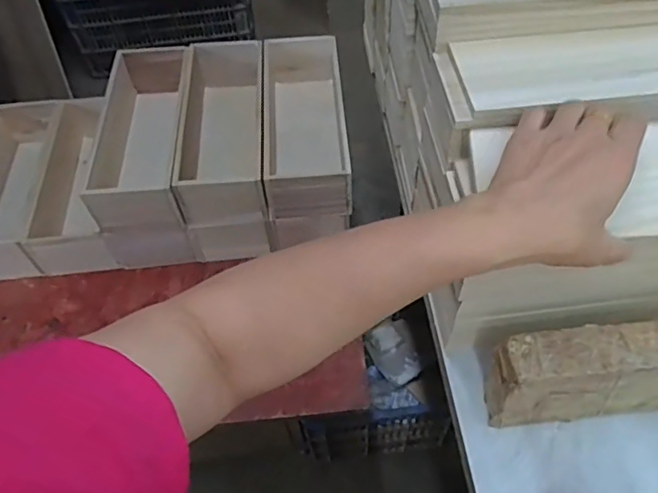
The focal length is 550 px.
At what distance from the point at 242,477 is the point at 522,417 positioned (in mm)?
791

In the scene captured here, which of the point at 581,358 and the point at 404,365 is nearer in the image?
the point at 581,358

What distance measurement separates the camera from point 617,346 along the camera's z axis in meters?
0.436

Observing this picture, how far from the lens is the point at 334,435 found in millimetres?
1017

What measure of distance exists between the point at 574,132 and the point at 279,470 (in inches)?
37.98

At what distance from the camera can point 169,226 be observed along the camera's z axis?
2.791 ft

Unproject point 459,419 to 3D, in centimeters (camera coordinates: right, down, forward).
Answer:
(12.5, 16.6, 51.1)

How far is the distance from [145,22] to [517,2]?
1.742 metres

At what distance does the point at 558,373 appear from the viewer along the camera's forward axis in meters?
0.425

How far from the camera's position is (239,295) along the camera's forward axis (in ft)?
1.048

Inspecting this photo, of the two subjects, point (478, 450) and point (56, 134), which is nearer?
point (478, 450)

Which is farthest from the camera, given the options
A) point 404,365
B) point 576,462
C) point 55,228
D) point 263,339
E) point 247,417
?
point 404,365

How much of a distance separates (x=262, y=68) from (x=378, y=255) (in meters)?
0.711

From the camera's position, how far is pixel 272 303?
314mm

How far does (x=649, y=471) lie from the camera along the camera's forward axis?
0.472m

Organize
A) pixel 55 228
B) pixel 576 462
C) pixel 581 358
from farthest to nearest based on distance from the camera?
1. pixel 55 228
2. pixel 576 462
3. pixel 581 358

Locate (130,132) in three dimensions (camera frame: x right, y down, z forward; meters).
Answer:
(-0.356, -0.202, 1.025)

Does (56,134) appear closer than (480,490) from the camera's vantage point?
No

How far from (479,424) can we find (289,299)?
28.7cm

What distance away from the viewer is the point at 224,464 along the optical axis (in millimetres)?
1110

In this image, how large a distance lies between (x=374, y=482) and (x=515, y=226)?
943mm

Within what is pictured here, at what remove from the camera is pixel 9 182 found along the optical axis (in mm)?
1046

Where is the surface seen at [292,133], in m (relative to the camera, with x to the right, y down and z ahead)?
(-0.065, -0.208, 1.047)
